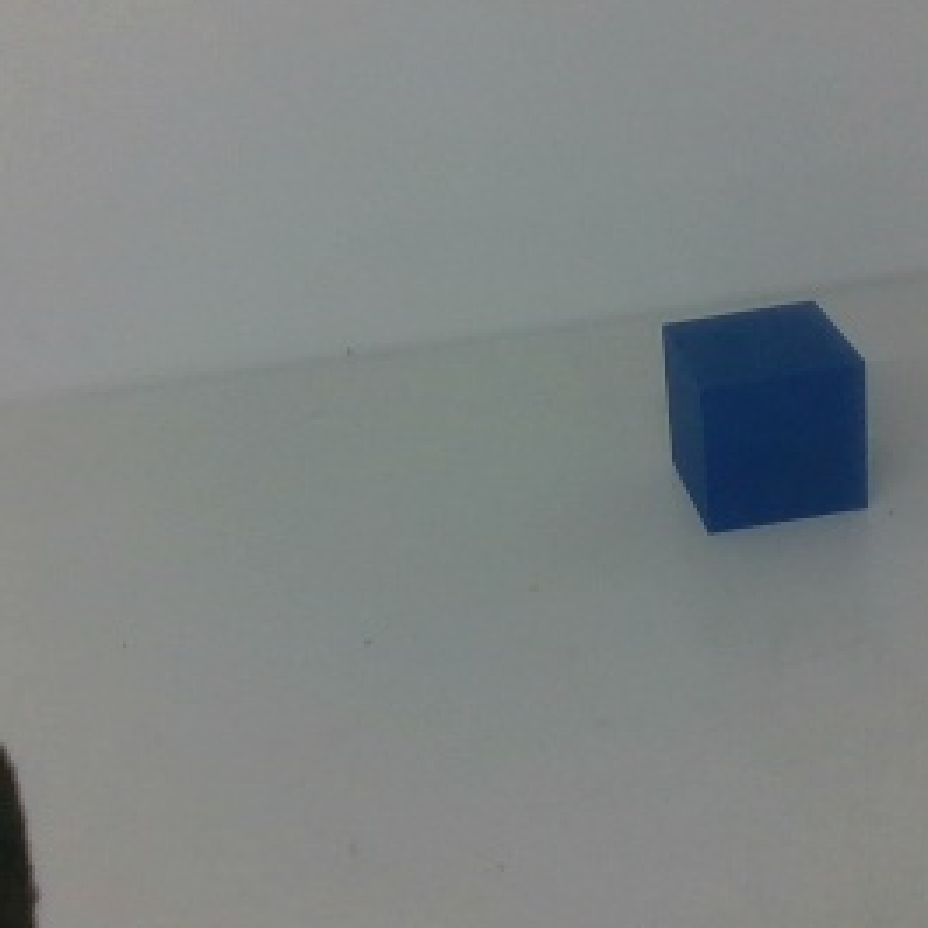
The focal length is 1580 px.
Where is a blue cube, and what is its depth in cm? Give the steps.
Location: (765, 365)
Endpoints: (753, 314), (785, 518)
Apparent size = sqrt((785 - 753)^2 + (518 - 314)^2) = 206 px
True size: about 6.6 cm
Distance = focal length * true size / apparent size = 1580 * 6.6 / 206 = 50.6 cm
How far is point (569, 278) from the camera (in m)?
0.649
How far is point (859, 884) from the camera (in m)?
0.354
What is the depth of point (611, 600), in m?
0.472
